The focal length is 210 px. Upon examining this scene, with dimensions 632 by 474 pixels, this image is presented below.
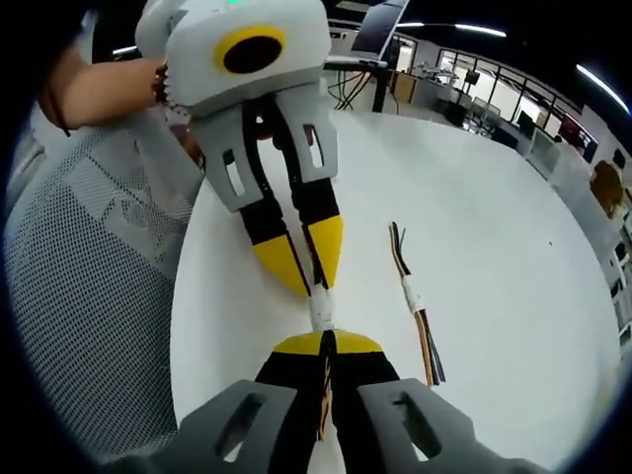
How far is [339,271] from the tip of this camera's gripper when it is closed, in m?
0.058

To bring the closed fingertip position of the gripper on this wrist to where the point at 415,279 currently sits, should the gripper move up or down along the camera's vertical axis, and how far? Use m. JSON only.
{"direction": "up", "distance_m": 0.020}

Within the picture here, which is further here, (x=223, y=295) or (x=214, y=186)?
(x=223, y=295)

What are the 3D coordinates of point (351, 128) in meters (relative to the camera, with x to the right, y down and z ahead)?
(0.056, -0.231, 0.386)

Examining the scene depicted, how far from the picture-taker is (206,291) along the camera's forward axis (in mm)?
155

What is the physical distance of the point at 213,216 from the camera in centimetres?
20.8

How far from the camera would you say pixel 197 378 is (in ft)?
0.355

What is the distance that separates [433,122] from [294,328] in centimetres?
69.1

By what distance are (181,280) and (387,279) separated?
0.188 metres

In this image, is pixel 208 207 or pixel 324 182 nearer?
pixel 324 182

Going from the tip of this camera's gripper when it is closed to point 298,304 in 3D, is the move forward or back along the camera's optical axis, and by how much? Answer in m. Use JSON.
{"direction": "forward", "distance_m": 0.029}

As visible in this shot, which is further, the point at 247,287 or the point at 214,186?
the point at 247,287

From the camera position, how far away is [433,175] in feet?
0.975

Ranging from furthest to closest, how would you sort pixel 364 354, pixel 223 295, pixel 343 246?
1. pixel 343 246
2. pixel 223 295
3. pixel 364 354

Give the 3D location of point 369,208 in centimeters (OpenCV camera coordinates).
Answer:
(5.2, -3.6, 23.0)

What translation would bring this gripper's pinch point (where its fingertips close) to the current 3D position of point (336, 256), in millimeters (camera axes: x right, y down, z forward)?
(-4, -46, 2)

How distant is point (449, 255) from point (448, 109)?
486.4cm

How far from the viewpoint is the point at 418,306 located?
150mm

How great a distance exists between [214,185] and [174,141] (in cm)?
20.1

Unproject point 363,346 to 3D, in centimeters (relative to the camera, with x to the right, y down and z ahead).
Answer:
(1.9, 4.9, 8.8)

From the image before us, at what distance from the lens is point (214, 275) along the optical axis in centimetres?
16.5

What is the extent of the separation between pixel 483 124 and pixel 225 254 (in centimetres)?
547.1

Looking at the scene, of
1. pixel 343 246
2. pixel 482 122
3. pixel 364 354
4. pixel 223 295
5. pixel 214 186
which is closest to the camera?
pixel 364 354

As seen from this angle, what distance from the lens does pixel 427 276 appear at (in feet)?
0.584

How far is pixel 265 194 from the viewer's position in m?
0.112

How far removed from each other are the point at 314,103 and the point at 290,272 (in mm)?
102

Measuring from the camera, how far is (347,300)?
16.1cm
